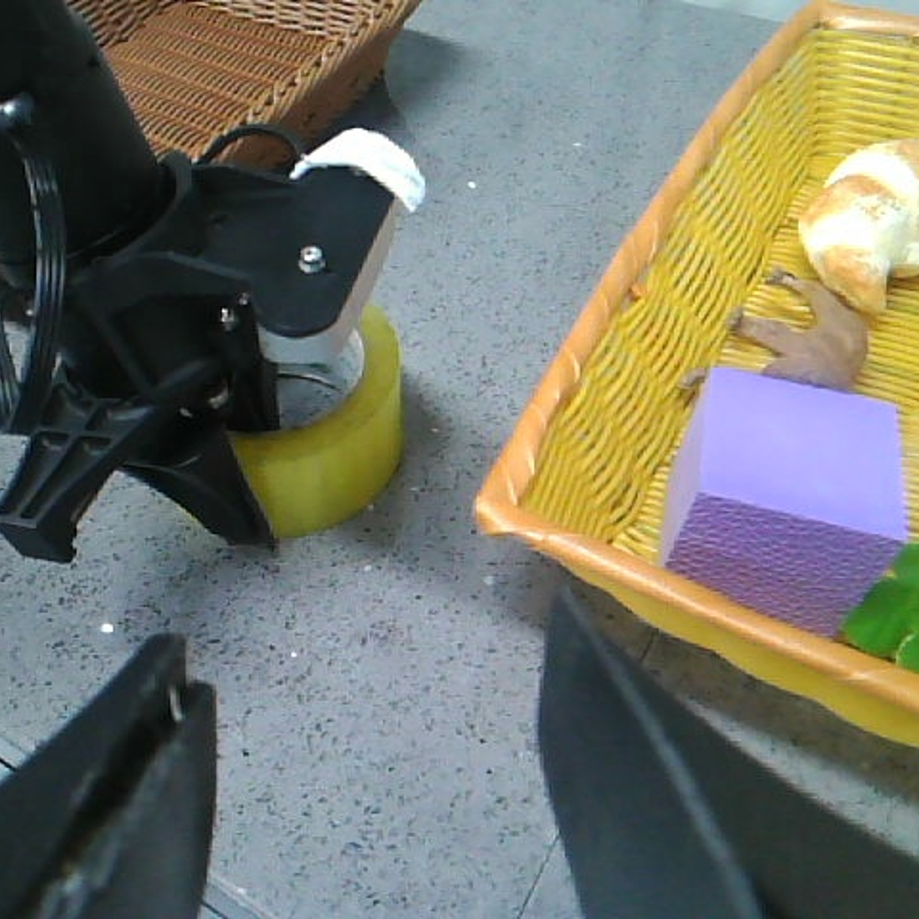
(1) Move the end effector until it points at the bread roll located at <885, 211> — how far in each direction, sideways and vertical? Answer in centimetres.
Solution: Right: 22.7cm / up: 1.8cm
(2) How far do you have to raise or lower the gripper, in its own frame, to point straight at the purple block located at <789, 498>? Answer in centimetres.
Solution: Down: 4.8cm
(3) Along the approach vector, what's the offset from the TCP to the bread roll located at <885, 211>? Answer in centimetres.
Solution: 32.6cm
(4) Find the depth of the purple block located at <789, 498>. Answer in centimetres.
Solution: 28.8cm
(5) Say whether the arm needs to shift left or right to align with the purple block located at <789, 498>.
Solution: Right
